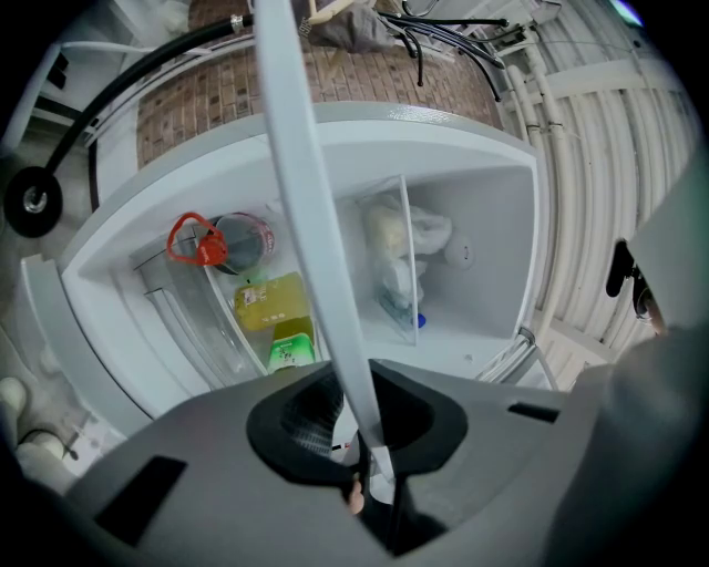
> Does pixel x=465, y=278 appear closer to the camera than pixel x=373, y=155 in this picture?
no
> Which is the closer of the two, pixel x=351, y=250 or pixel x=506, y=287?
pixel x=506, y=287
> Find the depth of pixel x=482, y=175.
28.3 cm
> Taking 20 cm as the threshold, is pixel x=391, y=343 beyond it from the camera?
yes
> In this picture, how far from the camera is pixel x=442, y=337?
41.7 cm
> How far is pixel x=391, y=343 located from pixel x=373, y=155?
43.1 cm
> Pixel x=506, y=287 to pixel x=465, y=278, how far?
12.6 cm
